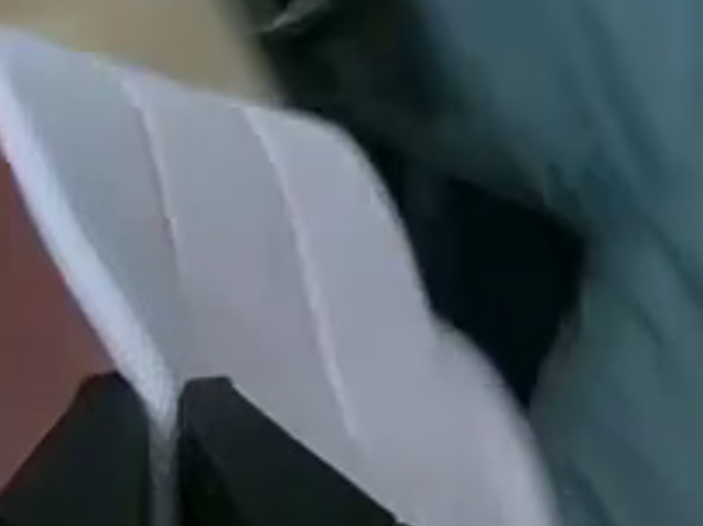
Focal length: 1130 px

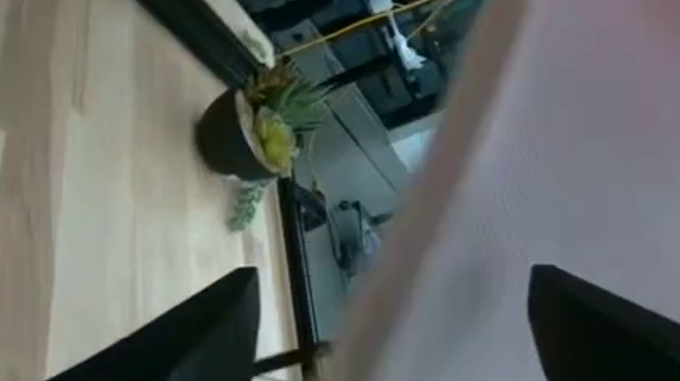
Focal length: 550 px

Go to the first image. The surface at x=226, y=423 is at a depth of 92 millimeters.
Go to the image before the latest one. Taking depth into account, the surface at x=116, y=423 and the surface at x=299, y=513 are 21 millimeters apart.
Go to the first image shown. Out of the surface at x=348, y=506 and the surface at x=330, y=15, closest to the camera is the surface at x=348, y=506.
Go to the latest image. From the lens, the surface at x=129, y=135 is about 452 millimeters away.
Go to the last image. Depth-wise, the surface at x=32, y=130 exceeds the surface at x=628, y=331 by 283 millimeters.
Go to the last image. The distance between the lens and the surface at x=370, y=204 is 4353 millimeters.
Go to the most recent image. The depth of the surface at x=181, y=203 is 488 millimeters.
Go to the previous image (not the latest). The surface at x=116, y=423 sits 90 millimeters from the camera.
